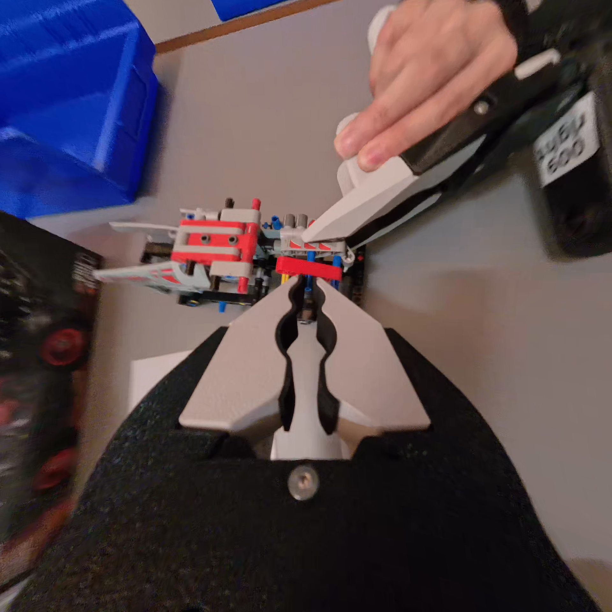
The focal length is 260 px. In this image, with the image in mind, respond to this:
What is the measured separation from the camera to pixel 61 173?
0.233 m

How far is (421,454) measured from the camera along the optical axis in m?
0.058

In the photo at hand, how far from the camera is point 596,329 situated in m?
0.172

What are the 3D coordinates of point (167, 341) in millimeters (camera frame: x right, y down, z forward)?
(-126, 32, 234)

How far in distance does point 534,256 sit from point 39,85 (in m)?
0.599

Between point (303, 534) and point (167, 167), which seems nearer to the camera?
point (303, 534)

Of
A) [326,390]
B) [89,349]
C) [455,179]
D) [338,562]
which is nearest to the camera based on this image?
[338,562]

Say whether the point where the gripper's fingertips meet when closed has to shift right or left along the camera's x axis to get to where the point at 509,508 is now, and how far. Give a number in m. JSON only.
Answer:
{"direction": "right", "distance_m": 0.039}

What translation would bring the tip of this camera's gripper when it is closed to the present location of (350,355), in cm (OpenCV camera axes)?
(1.4, 3.1, -6.8)

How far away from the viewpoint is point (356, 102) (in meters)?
0.258

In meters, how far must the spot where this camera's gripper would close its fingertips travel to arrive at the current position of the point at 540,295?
0.170

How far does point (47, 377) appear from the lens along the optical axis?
207 millimetres

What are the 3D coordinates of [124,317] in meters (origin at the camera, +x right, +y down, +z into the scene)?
(-0.176, 0.012, 0.250)

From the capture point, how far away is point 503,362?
17.8 cm

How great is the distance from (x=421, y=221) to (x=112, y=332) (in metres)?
0.302

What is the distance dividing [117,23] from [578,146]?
445mm

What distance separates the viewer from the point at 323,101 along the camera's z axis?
26.7cm

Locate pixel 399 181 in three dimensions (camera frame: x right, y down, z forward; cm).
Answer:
(4.6, -6.1, 12.7)

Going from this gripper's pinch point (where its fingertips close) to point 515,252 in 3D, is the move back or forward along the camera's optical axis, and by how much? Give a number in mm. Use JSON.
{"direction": "forward", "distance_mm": 41}

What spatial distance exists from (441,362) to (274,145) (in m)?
0.258

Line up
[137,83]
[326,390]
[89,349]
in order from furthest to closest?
[137,83], [89,349], [326,390]

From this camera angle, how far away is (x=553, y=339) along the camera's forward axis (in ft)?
0.575

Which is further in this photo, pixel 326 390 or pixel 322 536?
pixel 326 390

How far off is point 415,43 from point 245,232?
0.130m

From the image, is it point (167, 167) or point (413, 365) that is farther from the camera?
point (167, 167)

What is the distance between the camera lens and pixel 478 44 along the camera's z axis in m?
0.124

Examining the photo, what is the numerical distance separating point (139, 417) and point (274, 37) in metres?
0.425
